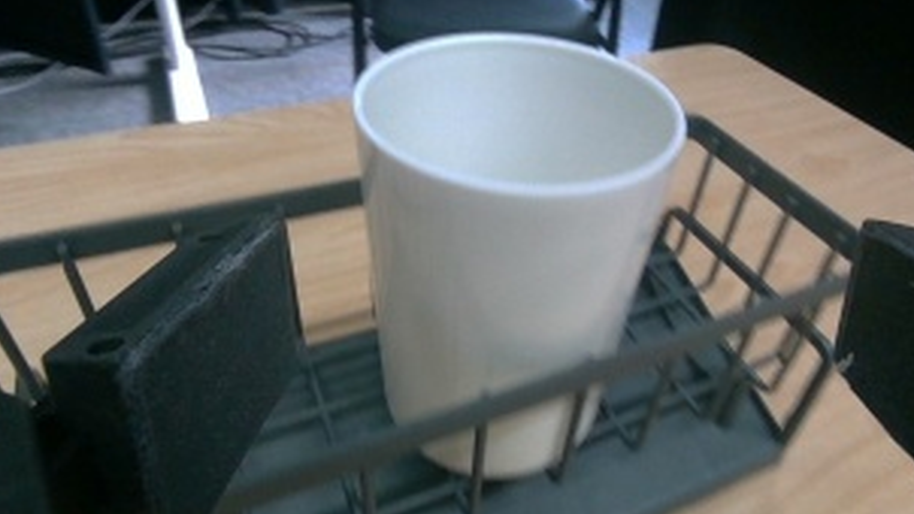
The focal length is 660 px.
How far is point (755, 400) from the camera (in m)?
0.247
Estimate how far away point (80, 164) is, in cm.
36.1
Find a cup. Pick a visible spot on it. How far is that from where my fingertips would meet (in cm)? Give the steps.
Where the fingertips would meet: pixel (561, 273), depth: about 11.4 cm
Cup: pixel (516, 243), depth: about 12.5 cm
Ahead = object depth - fingertip depth = 12.5 - 11.4 = 1.1 cm
Right of the fingertips: about -0.8 cm
Down from the fingertips: about -0.5 cm
Total distance = sqrt(ahead^2 + right^2 + down^2) = sqrt(1.1^2 + (-0.8)^2 + (-0.5)^2) = 1.4 cm
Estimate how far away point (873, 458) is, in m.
0.254
